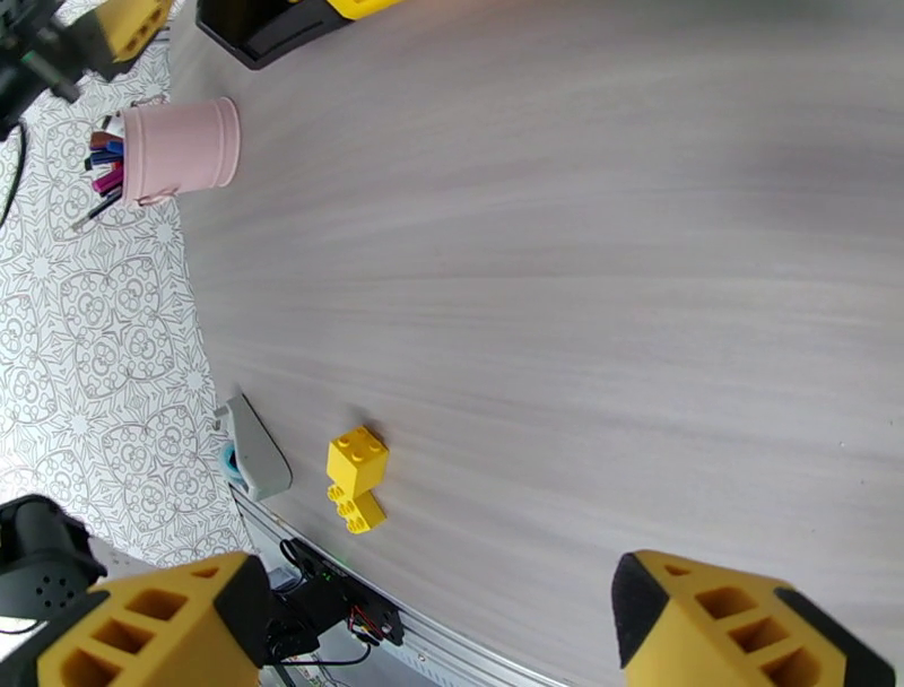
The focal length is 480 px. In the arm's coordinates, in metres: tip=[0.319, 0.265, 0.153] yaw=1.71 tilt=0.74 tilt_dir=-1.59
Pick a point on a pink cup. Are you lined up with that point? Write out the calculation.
Pink cup: pixel (183, 148)
Going straight down, the gripper lands at: (674, 373)
Gap right in the image ≈ -0.375 m
Gap up in the image ≈ 0.120 m
Image right, in the arm's axes = (cos(yaw), sin(yaw)) = (cos(1.71), sin(1.71)) = (-0.139, 0.990)
Image up, in the arm's axes = (-sin(yaw), cos(yaw)) = (-0.990, -0.139)
Move = gap right * image right + gap up * image up = -0.375 * (-0.139, 0.990) + 0.120 * (-0.990, -0.139) = (-0.067, -0.388) m
Target = tip + move = (0.319, 0.265) + (-0.067, -0.388) = (0.252, -0.123) m
Length of the move = sqrt((-0.067)^2 + (-0.388)^2) = 0.394 m
Lined up (within 0.02 m)? 0.394 >= 0.02, so no
